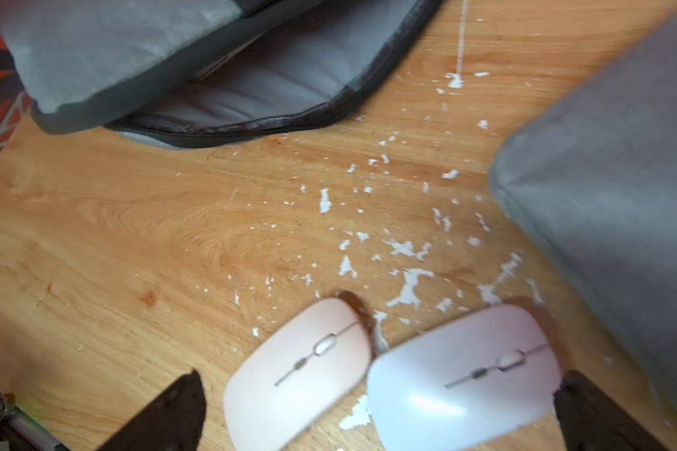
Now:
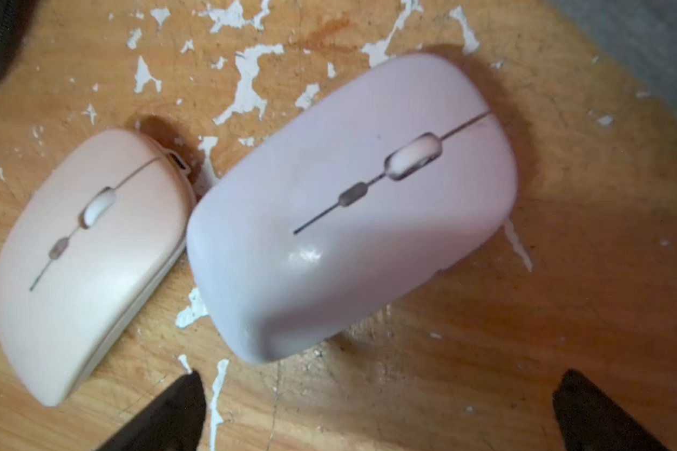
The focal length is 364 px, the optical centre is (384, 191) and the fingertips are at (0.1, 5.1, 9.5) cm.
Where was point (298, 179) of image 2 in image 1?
[451, 358]
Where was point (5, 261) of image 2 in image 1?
[253, 362]
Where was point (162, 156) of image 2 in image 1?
[358, 320]
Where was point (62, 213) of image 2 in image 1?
[302, 342]
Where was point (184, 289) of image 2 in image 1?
[350, 404]
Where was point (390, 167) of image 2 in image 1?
[499, 363]
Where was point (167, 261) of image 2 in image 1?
[352, 385]
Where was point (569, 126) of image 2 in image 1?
[589, 357]
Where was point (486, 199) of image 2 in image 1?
[546, 391]
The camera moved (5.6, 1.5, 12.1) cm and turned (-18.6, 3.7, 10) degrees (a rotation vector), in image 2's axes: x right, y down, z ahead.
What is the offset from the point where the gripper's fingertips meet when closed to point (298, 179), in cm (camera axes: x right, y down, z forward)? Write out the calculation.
In image 1: (451, 358)
Lens distortion: small
Corrected for the turn = (451, 358) rotated by (18.6, -3.7, -10) degrees = (438, 219)
Shift in x = 438 − 298 = 140 px
Pixels from centre = 438 − 384 = 54 px
Depth = (focal length × move right − pixels from centre × move ahead) ÷ shift = (364 × 5.6 − 54 × 12.1) ÷ 140 = (2038.4 − 653.4) ÷ 140 = 1385 ÷ 140 = 9.9 cm
Right of the camera = (x − centre x) × depth ÷ focal length = (298 − 384) × 9.9 ÷ 364 = -2.3 cm
Down from the camera = (y − centre y) × depth ÷ focal length = (179 − 191) × 9.9 ÷ 364 = -0.3 cm
From the fingertips = (right, down, depth) − fingertips = (-2.3, -0.3, 9.9) − (0.1, 5.1, 9.5) = (-2.4, -5.4, 0.4) cm
Between the fingers? no
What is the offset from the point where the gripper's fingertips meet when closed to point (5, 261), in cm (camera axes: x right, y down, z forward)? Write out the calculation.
In image 1: (253, 362)
Lens distortion: small
Corrected for the turn = (253, 362) rotated by (18.6, -3.7, -10) degrees = (260, 255)
Shift in x = 260 − 5 = 255 px
Pixels from centre = 260 − 384 = -124 px
Depth = (focal length × move right − pixels from centre × move ahead) ÷ shift = (364 × 5.6 − (-124) × 12.1) ÷ 255 = (2038.4 − (-1500.4)) ÷ 255 = 3538.8 ÷ 255 = 13.9 cm
Right of the camera ≈ -14.5 cm
Down from the camera ≈ 2.5 cm
From the fingertips = (right, down, depth) − fingertips = (-14.5, 2.5, 13.9) − (0.1, 5.1, 9.5) = (-14.6, -2.6, 4.4) cm
Between the fingers? no
